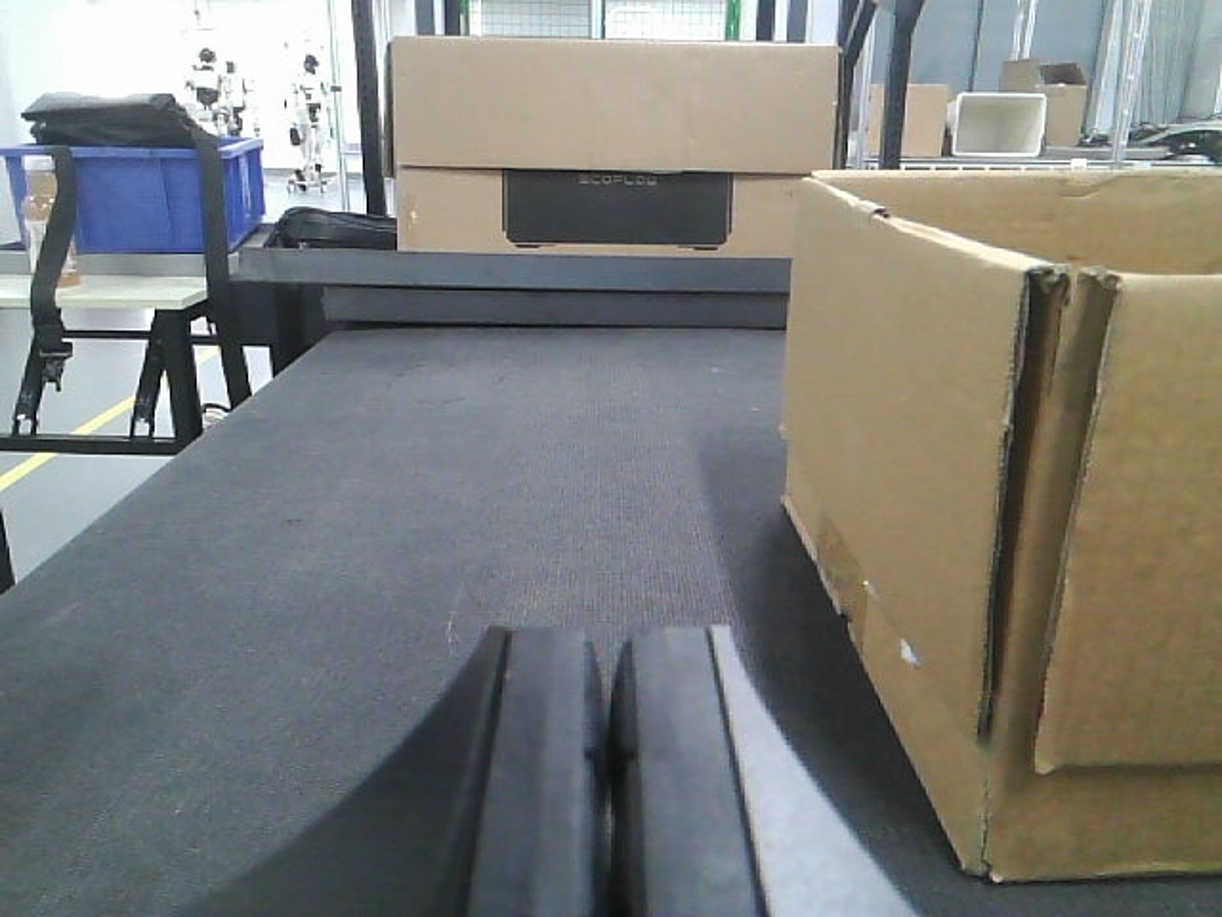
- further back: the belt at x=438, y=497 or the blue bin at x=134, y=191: blue bin
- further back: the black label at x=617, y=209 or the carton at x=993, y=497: black label
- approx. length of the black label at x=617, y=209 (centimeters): 24
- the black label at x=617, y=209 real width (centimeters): 7
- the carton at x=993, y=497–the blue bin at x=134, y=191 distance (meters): 1.53
